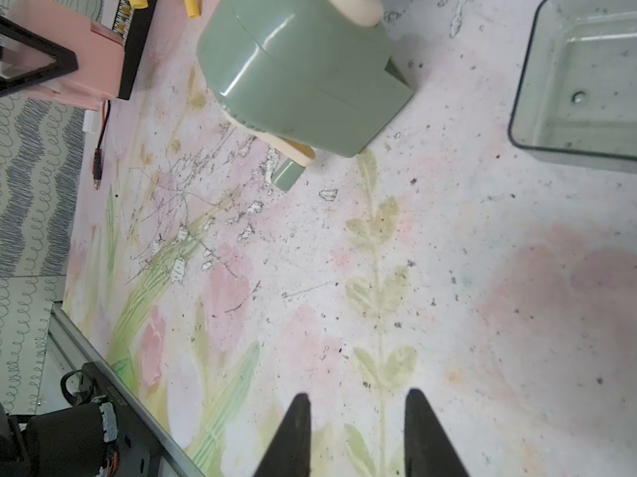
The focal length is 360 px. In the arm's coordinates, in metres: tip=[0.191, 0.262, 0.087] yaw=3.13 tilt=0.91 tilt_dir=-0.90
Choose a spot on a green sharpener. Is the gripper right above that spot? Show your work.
Green sharpener: pixel (300, 59)
Where the gripper would land: (468, 365)
Gap right in the image ≈ -0.029 m
Gap up in the image ≈ 0.108 m
Image right, in the arm's axes = (cos(yaw), sin(yaw)) = (cos(3.13), sin(3.13)) = (-1.000, 0.012)
Image up, in the arm's axes = (-sin(yaw), cos(yaw)) = (-0.012, -1.000)
Move = gap right × image right + gap up × image up = -0.029 × (-1.000, 0.012) + 0.108 × (-0.012, -1.000) = (0.028, -0.108) m
Target = tip + move = (0.191, 0.262) + (0.028, -0.108) = (0.219, 0.154) m
Distance to move = √(0.028² + (-0.108)²) = 0.112 m
Lined up (within 0.02 m)? 0.112 ≥ 0.02, so no
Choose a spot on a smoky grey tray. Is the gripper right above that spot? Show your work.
Smoky grey tray: pixel (635, 76)
Where the gripper would land: (468, 365)
Gap right in the image ≈ 0.068 m
Gap up in the image ≈ 0.099 m
Image right, in the arm's axes = (cos(yaw), sin(yaw)) = (cos(3.13), sin(3.13)) = (-1.000, 0.012)
Image up, in the arm's axes = (-sin(yaw), cos(yaw)) = (-0.012, -1.000)
Move = gap right × image right + gap up × image up = 0.068 × (-1.000, 0.012) + 0.099 × (-0.012, -1.000) = (-0.069, -0.098) m
Target = tip + move = (0.191, 0.262) + (-0.069, -0.098) = (0.122, 0.164) m
Distance to move = √((-0.069)² + (-0.098)²) = 0.120 m
Lined up (within 0.02 m)? 0.120 ≥ 0.02, so no
